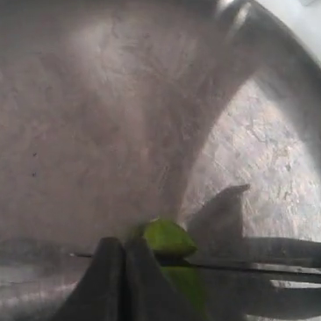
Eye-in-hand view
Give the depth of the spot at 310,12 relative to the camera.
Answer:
~264 millimeters
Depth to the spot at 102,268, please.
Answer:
~96 millimeters
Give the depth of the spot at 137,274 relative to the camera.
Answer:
~94 millimeters
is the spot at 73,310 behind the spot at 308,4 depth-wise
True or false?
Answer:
false
